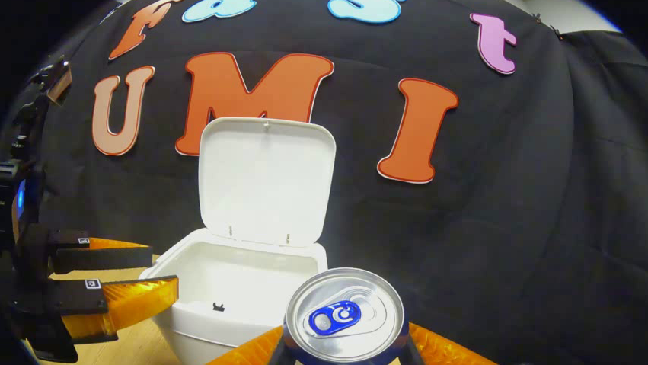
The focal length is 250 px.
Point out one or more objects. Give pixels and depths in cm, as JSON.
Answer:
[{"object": "pop can", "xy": [344, 318], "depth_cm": 9.7}]

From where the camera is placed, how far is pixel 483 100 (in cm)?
52.2

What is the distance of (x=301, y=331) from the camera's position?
96 millimetres

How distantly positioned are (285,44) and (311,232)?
0.492 meters

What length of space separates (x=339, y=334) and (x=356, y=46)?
0.613 m

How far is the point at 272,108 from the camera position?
53.6 centimetres

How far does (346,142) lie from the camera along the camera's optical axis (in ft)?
1.873

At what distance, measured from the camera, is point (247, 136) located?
325mm

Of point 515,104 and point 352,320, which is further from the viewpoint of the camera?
point 515,104

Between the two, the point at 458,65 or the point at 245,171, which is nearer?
the point at 245,171

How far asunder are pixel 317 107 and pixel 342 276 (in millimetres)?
500

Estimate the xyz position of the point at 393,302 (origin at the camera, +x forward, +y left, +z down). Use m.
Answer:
(0.102, -0.034, 0.065)

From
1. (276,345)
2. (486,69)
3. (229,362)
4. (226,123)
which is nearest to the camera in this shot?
(229,362)

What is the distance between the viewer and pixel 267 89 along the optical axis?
0.521 meters

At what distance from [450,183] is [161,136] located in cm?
79.5

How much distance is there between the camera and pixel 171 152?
56.2cm

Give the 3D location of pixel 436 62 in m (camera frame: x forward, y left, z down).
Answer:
(0.502, -0.270, -0.364)

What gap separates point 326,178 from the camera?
1.098ft
